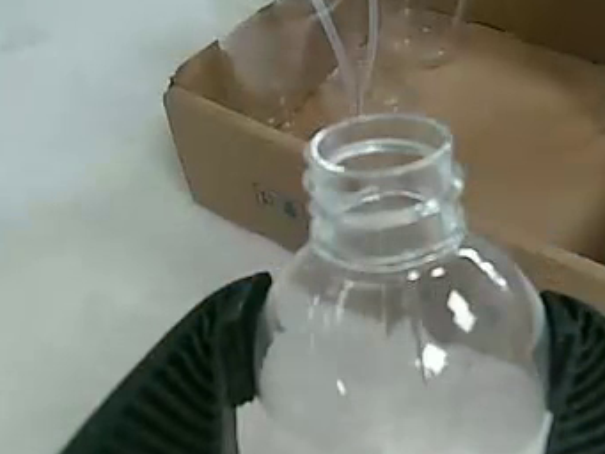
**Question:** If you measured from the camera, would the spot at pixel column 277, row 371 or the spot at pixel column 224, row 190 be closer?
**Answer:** the spot at pixel column 277, row 371

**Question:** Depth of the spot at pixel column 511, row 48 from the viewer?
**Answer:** 0.373 m

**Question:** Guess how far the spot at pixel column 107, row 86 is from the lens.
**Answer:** 0.376 m

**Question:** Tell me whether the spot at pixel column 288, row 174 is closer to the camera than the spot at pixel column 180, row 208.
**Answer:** yes

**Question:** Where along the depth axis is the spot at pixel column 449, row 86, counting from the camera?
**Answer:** 0.357 m

